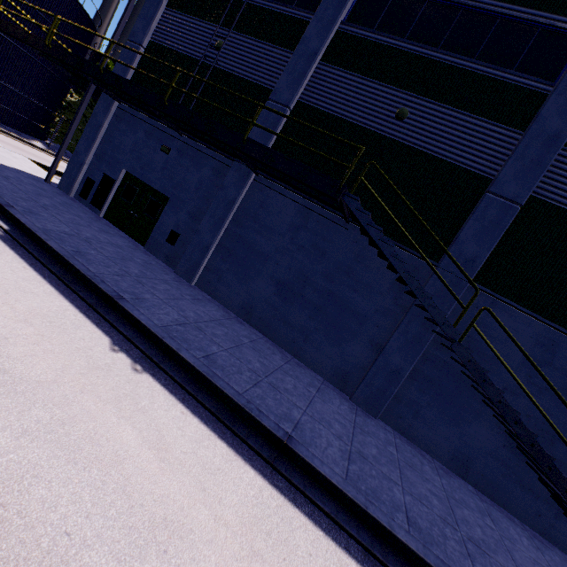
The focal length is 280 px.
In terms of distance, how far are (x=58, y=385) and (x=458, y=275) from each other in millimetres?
9443

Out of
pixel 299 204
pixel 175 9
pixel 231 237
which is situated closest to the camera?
pixel 299 204

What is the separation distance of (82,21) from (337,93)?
1206 inches

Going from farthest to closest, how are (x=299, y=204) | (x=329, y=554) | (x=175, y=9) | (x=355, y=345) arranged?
(x=175, y=9) > (x=299, y=204) > (x=355, y=345) > (x=329, y=554)

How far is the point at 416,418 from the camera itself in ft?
28.1

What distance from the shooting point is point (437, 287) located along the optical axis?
27.6 feet

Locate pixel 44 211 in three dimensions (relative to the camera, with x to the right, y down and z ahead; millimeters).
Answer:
(-8040, -2431, 9547)

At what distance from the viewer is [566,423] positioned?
7.50m

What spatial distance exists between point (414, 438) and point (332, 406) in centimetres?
297

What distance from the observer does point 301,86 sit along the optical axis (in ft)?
33.2

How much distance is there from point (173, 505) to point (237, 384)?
282cm

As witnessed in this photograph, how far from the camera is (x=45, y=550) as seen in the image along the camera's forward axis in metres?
2.48

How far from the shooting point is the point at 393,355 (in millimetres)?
8664

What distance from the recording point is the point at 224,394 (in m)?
5.64

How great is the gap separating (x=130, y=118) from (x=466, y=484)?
18317 millimetres

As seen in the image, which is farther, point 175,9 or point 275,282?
point 175,9

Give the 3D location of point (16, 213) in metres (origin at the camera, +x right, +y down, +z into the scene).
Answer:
(-7.54, -1.96, 8.00)

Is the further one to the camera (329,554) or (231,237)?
(231,237)

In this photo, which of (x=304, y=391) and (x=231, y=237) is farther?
(x=231, y=237)

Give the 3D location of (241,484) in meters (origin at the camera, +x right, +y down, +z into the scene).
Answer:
(-0.63, 2.99, 4.22)

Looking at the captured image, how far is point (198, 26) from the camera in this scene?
11852mm

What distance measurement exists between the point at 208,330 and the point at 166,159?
8189 millimetres

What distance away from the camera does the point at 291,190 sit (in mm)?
10109
